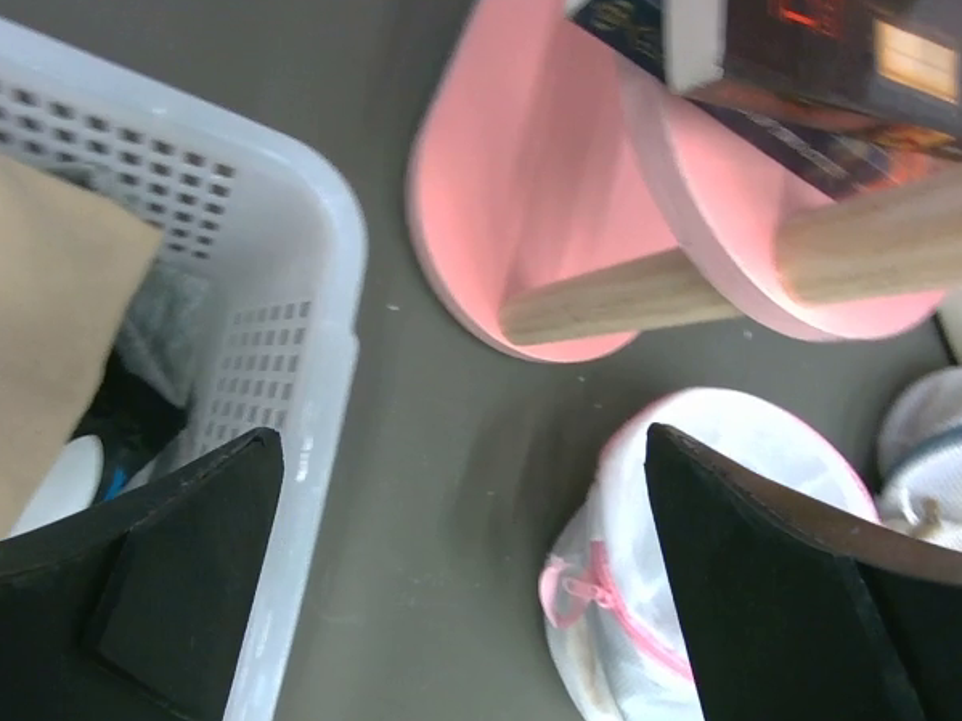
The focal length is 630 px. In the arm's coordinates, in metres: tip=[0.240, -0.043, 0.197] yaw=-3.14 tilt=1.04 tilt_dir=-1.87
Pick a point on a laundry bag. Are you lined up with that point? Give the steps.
Laundry bag: at (617, 647)
Spot straight below the gripper: (296, 430)
Error right in the image ≈ 0.132 m
Error up in the image ≈ -0.100 m
Image right, in the arm's axes = (cos(yaw), sin(yaw)) = (cos(-3.14), sin(-3.14)) = (-1.000, -0.002)
Image up, in the arm's axes = (-sin(yaw), cos(yaw)) = (0.002, -1.000)
Move = error right * image right + error up * image up = 0.132 * (-1.000, -0.002) + (-0.100) * (0.002, -1.000) = (-0.132, 0.100) m
Goal = tip + move = (0.240, -0.043) + (-0.132, 0.100) = (0.108, 0.057) m
Distance to move = sqrt((-0.132)^2 + 0.100^2) = 0.166 m
Lined up (within 0.02 m)? 0.166 >= 0.02, so no
